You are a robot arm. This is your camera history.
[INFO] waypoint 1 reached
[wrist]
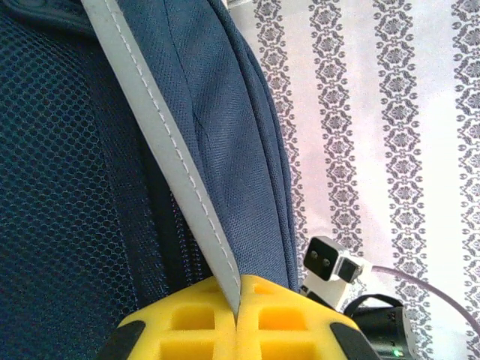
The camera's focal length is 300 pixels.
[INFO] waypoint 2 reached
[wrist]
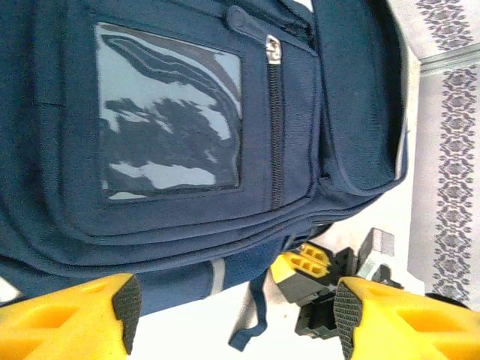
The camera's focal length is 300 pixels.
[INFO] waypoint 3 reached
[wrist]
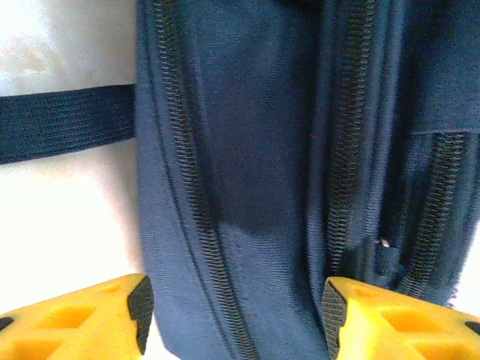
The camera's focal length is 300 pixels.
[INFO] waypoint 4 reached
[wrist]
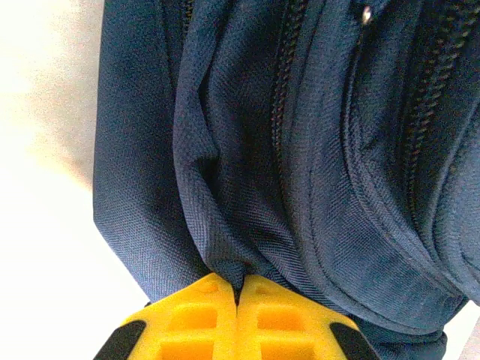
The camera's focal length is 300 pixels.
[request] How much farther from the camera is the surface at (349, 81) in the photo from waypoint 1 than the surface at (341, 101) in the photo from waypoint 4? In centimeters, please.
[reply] 58.2
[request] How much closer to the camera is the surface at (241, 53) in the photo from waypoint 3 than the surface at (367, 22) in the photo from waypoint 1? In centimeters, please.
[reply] 53.2
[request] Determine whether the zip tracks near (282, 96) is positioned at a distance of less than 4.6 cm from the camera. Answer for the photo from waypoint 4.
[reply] no
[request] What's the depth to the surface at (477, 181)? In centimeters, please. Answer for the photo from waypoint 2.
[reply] 69.5
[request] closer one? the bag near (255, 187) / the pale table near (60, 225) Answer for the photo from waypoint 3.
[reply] bag
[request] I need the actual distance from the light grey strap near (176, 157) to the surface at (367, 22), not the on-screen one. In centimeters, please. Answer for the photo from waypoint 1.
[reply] 72.7
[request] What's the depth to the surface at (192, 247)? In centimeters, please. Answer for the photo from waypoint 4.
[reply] 10.1
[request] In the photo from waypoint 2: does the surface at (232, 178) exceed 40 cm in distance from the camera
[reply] no
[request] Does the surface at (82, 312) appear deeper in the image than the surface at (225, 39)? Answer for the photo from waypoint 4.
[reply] yes
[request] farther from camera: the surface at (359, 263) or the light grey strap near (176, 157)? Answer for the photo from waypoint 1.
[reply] surface at (359, 263)
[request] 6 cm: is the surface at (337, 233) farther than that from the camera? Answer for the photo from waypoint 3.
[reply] yes
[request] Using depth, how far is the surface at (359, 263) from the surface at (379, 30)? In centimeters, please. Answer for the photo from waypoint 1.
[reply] 53.6
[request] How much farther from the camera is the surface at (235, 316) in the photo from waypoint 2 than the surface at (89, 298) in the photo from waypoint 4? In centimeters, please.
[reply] 18.1
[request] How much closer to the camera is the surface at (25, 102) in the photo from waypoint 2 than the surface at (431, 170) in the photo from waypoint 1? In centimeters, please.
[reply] 51.3
